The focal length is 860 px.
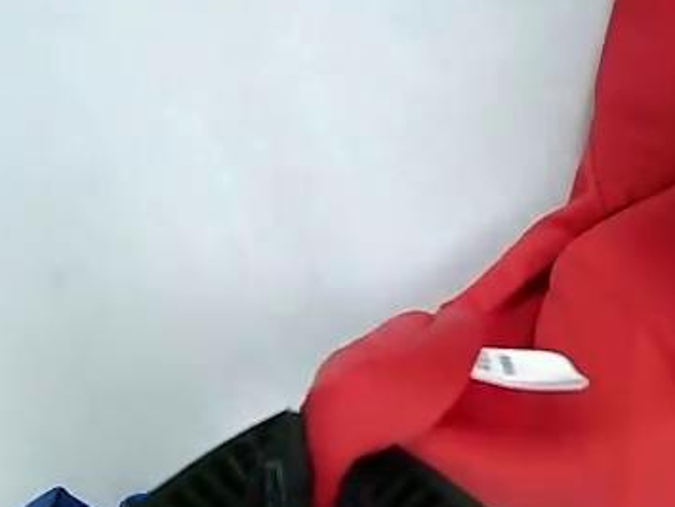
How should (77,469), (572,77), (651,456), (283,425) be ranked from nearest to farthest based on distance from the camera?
1. (283,425)
2. (651,456)
3. (572,77)
4. (77,469)

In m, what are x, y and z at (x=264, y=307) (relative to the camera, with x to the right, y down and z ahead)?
(-0.023, 0.017, 0.272)

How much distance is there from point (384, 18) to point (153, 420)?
0.485 ft

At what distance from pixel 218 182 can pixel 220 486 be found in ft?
0.591

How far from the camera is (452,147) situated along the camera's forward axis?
25.5cm

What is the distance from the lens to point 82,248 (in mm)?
302

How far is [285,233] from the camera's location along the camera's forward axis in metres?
0.273

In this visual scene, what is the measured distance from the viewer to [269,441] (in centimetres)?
12.8

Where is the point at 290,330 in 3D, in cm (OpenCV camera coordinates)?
(-1.5, 2.4, 26.8)

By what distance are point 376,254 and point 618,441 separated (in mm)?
100

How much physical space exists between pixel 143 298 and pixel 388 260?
0.285 ft

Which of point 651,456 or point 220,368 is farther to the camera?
point 220,368

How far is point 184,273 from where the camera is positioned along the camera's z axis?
0.936 ft

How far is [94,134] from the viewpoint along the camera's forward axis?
12.06 inches

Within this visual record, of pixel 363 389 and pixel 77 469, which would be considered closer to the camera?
pixel 363 389

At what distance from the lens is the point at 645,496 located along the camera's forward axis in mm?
182

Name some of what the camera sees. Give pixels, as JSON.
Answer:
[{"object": "small white tag", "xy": [527, 368]}]

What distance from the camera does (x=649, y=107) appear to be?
218mm
